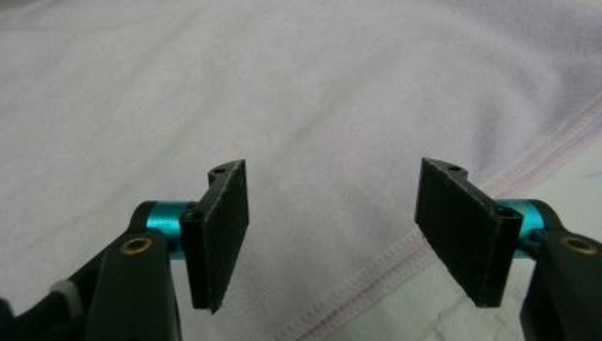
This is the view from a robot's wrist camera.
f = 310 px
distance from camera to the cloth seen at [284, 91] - 18.4 cm
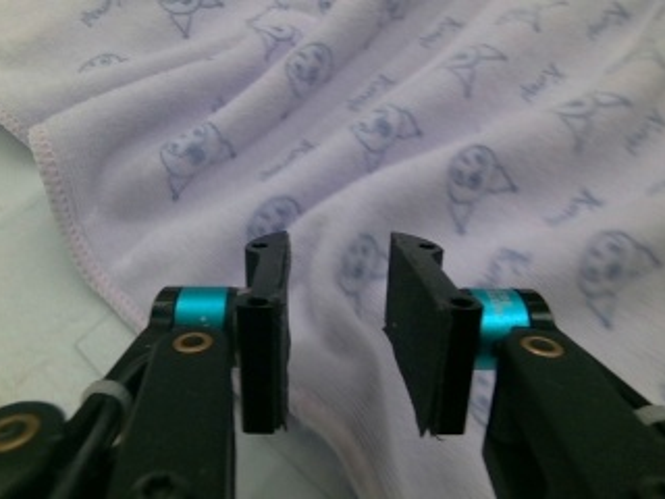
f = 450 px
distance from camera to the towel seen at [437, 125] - 18.4 cm
